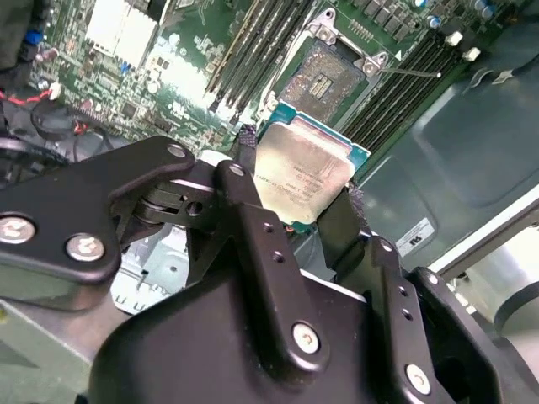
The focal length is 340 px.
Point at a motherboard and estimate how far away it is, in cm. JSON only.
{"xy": [186, 71], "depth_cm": 28.3}
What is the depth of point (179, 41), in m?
0.270
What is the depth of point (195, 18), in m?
0.260
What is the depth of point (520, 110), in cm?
21.1
